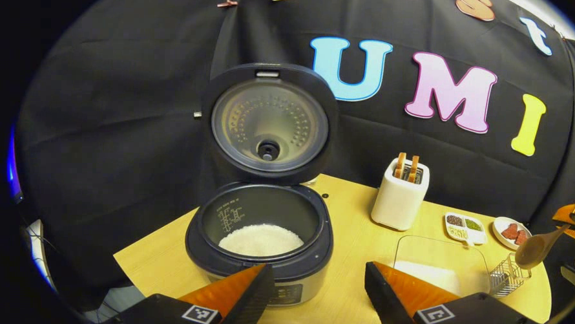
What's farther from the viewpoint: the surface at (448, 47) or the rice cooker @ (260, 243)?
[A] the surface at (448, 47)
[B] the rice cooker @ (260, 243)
A
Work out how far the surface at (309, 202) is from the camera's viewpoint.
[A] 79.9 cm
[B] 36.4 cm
B
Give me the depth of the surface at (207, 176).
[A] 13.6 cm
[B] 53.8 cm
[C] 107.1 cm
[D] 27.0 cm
C
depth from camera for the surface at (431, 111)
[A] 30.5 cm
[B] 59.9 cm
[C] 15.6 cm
B
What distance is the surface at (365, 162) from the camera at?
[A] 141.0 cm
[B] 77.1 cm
B
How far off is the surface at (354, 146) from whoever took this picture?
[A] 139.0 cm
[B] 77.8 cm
B
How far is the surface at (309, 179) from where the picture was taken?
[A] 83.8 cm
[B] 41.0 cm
B
